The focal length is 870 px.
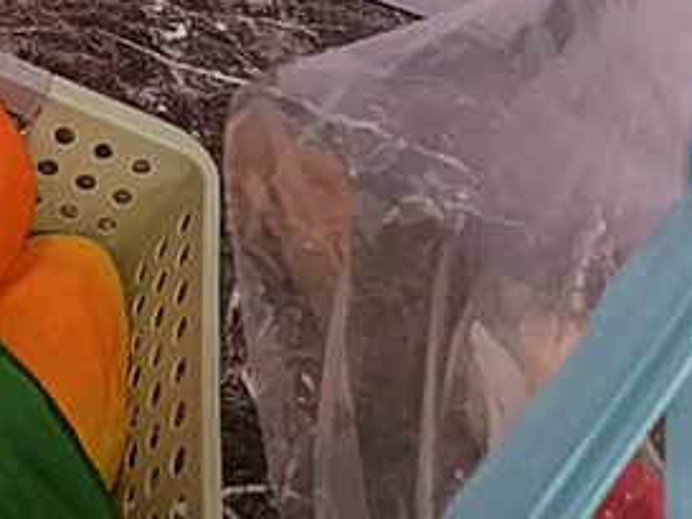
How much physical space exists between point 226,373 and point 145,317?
7.7 centimetres

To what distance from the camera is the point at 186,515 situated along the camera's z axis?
0.721 ft

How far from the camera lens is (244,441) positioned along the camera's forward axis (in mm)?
342

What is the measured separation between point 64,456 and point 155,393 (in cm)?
8.1

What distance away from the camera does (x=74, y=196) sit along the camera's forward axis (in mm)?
299

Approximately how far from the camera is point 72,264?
10.66 inches

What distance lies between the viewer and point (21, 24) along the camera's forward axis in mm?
404

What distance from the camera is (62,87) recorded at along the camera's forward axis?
0.273 m

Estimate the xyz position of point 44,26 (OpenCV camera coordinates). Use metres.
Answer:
(-0.154, -0.116, 0.413)

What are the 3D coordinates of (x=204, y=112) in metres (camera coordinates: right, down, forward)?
(-0.075, -0.077, 0.450)

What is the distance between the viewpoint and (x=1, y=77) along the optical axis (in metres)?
0.260

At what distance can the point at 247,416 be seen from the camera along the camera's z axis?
35.0 centimetres

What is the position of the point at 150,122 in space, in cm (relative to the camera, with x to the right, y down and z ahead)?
(-6.7, -4.6, 29.0)

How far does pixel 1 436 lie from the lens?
0.557ft
